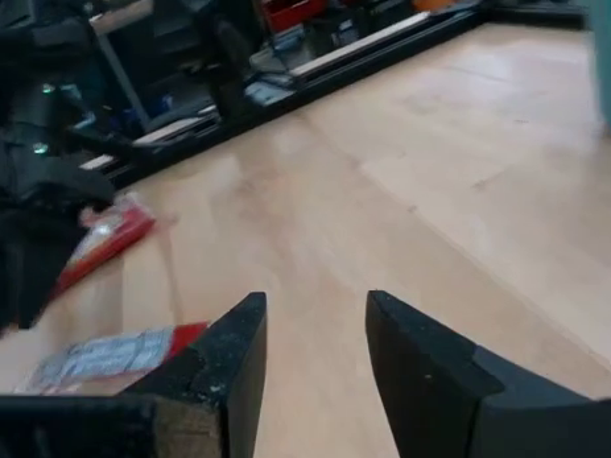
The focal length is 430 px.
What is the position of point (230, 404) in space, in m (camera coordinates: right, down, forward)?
(-0.011, 0.025, 0.060)

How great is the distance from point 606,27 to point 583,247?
0.137m

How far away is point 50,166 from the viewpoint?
0.252 metres

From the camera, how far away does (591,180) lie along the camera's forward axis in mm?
283

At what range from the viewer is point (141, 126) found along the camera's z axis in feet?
8.305

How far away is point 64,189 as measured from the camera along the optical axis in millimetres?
256

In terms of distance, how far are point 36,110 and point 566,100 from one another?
42.8 centimetres

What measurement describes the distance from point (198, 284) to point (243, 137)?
0.879 ft

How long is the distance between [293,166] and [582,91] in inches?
10.02

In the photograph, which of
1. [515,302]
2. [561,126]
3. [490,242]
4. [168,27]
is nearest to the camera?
[515,302]

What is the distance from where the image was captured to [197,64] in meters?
0.513

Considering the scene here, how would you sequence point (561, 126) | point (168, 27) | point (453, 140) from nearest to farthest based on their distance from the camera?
point (561, 126)
point (453, 140)
point (168, 27)

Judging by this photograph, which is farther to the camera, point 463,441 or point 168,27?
point 168,27

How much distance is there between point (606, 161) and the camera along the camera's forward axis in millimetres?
293

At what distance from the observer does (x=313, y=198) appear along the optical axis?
371 millimetres

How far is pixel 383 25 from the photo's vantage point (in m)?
2.653

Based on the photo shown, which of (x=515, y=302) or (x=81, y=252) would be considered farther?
(x=81, y=252)

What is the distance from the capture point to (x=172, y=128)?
0.618m

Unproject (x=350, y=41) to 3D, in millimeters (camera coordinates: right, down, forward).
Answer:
(268, -1144, 2638)

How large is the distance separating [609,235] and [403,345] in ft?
0.718

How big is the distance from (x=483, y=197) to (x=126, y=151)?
0.414m

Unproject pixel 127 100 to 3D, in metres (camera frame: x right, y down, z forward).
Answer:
(-1.037, -0.745, 2.411)

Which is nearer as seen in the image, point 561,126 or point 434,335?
point 434,335
